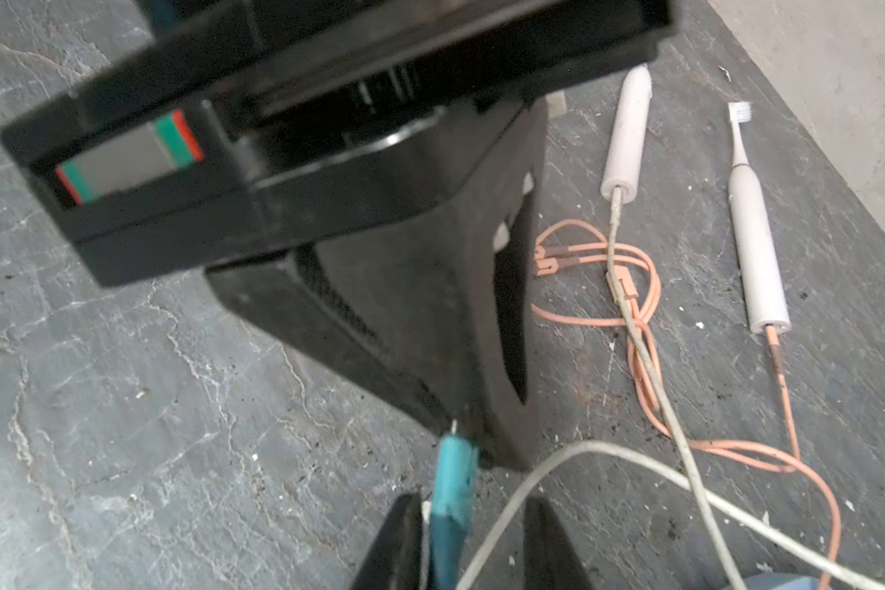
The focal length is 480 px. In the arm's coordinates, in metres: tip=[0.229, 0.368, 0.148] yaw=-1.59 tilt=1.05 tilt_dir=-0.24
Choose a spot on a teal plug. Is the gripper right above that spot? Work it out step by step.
Teal plug: at (452, 482)
Where the gripper would land: (364, 537)
Offset right in the image ≈ -0.010 m, ignoring height (the point only appears right of the landing spot because of the viewpoint)
Offset up in the image ≈ 0.005 m
Image right, in the arm's axes = (cos(yaw), sin(yaw)) = (cos(-1.59), sin(-1.59)) = (-0.019, -1.000)
Image up, in the arm's axes = (-sin(yaw), cos(yaw)) = (1.000, -0.019)
Move = offset right × image right + offset up × image up = -0.010 × (-0.019, -1.000) + 0.005 × (1.000, -0.019) = (0.005, 0.010) m
New position = tip + move = (0.229, 0.368) + (0.005, 0.010) = (0.234, 0.378) m
Length of the move = √(0.005² + 0.010²) = 0.011 m
Lined up (within 0.02 m)? 0.011 < 0.02, so yes
